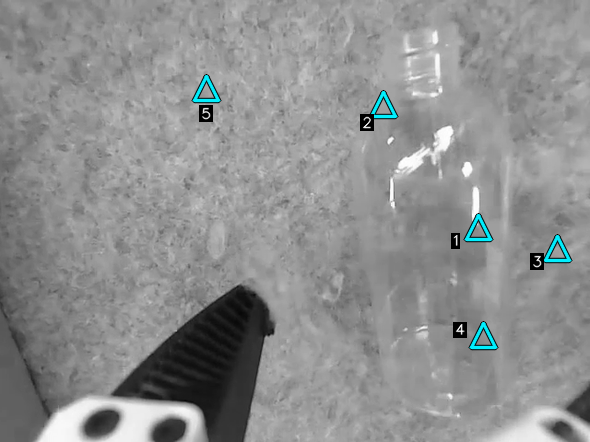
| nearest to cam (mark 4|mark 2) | mark 2 |
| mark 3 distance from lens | 5.7 inches |
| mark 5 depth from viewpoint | 5.0 inches |
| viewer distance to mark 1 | 5.6 inches |
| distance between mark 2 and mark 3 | 3.2 inches |
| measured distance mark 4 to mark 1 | 1.9 inches |
